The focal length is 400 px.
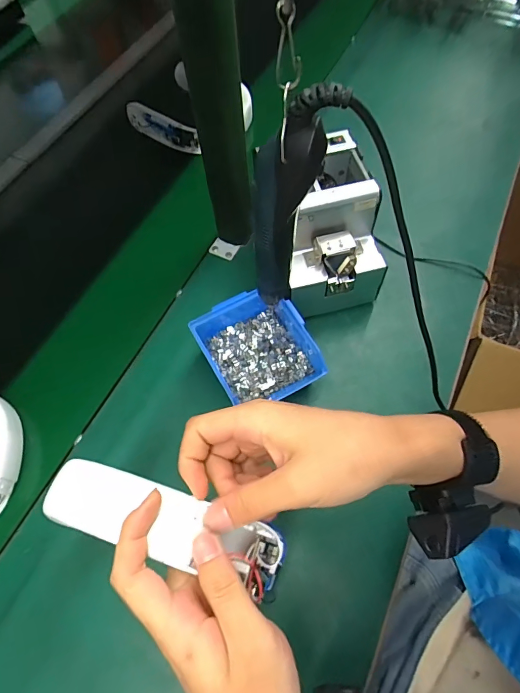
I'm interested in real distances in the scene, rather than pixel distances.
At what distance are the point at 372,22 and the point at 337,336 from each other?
0.955 m

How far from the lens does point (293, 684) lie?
0.230 meters

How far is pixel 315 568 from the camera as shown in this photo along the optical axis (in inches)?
16.85

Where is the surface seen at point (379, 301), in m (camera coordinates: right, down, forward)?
(0.167, -0.063, 0.564)

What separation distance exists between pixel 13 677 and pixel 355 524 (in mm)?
365

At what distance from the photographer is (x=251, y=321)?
1.780 ft

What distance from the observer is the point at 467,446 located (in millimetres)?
284

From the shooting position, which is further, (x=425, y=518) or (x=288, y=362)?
(x=288, y=362)

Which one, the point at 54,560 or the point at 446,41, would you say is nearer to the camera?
the point at 54,560

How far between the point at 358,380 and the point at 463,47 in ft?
2.900

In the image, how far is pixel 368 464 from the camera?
0.250 metres

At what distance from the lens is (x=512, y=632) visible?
1.185 feet

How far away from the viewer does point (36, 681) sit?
1.274 feet

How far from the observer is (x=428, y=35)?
3.144 feet

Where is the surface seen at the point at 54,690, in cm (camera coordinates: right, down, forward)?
(-19.7, 32.9, 38.6)

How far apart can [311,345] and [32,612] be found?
1.323ft

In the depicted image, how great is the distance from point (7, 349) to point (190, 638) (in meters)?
1.255

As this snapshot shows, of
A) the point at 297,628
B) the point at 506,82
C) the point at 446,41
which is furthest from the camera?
the point at 446,41

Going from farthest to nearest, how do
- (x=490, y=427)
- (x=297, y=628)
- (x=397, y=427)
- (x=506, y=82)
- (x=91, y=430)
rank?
(x=506, y=82)
(x=91, y=430)
(x=297, y=628)
(x=490, y=427)
(x=397, y=427)

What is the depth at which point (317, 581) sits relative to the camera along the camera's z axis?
1.393ft

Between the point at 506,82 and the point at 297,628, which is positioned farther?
the point at 506,82

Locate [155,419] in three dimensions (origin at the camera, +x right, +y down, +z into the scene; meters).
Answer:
(-0.134, 0.094, 0.517)

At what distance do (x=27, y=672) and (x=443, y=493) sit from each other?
1.400 feet
